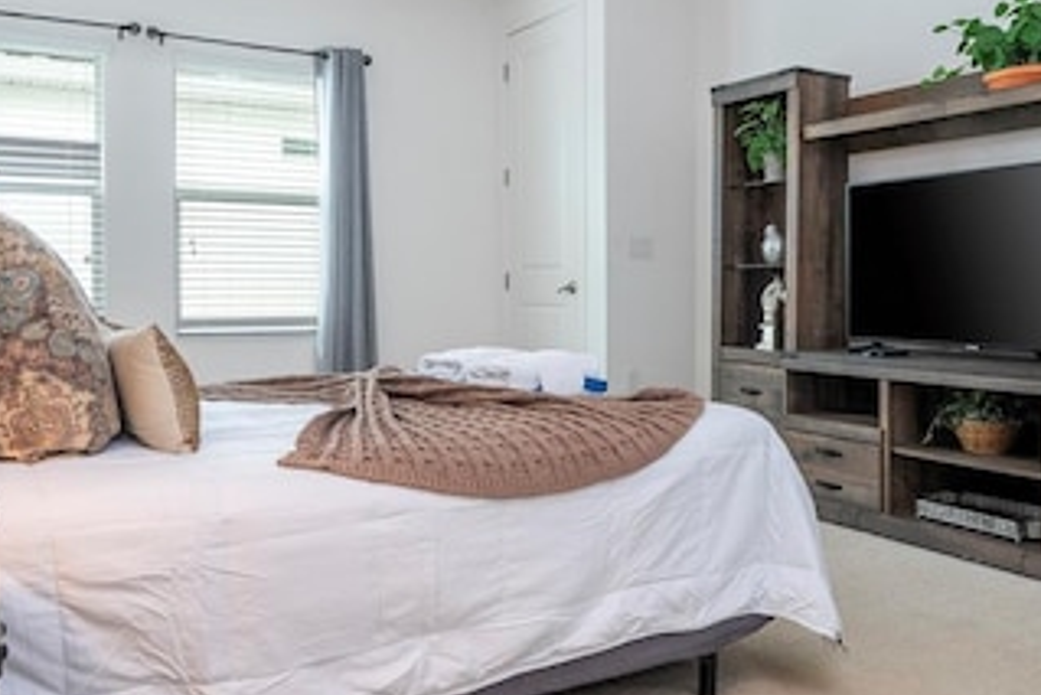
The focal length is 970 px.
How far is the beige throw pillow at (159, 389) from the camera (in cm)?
193.4
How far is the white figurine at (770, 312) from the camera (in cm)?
450.4
